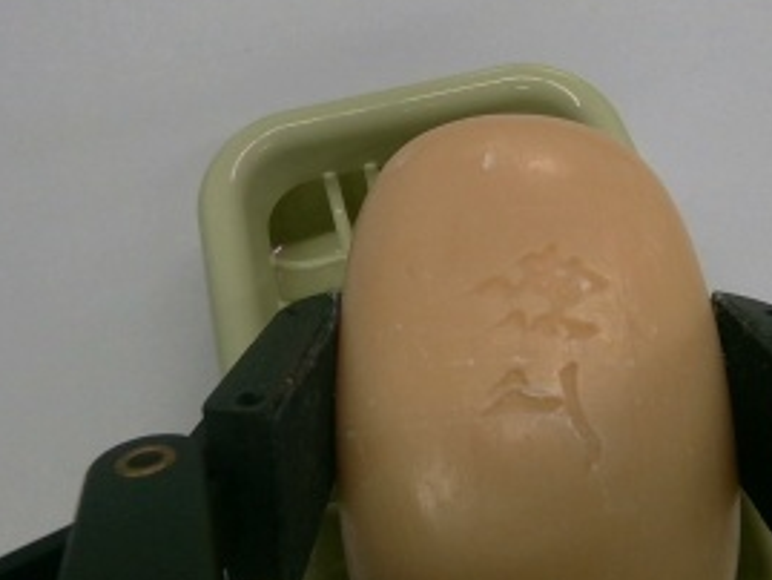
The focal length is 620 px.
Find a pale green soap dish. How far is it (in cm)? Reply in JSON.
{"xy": [291, 176], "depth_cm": 12.5}
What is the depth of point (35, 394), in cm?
13.1
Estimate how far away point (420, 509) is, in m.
0.072
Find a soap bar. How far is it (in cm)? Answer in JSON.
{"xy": [540, 512], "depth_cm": 7.0}
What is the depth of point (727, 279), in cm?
14.7
